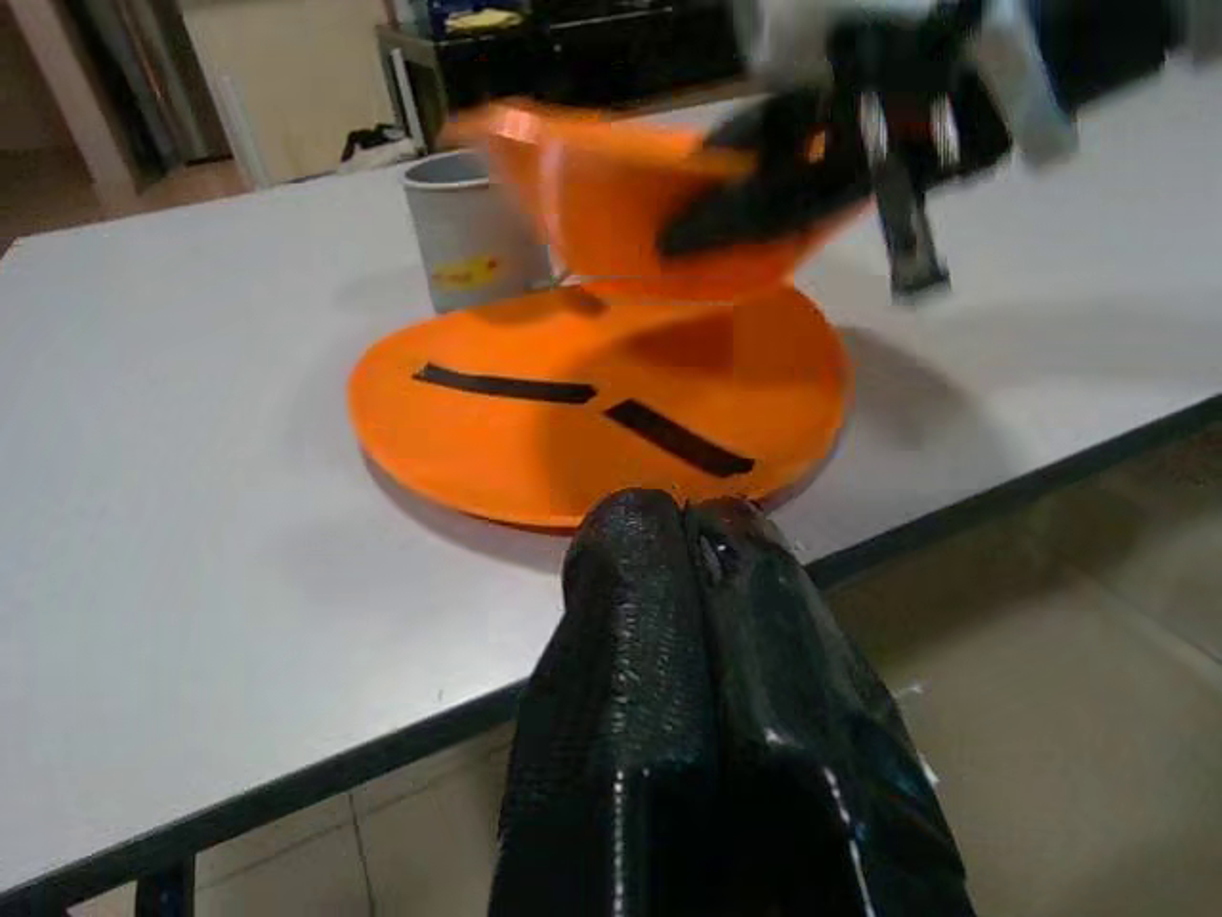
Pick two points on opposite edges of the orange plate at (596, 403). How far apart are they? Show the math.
Real span ≈ 21.2 cm
Edge pixels: (360, 439), (847, 365)
Span in pixels = √((847 − 360)² + (439 − 365)²) = 493 px
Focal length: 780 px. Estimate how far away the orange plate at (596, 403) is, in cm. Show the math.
Depth = focal length × real span / span in pixels = 780 × 21.2 / 493 = 33.5 cm
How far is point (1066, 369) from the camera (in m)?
0.35
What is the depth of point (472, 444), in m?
0.33
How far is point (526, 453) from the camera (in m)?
0.33
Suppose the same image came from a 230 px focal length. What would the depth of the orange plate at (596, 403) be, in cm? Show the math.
Depth = focal length × real span / span in pixels = 230 × 21.2 / 493 = 9.9 cm
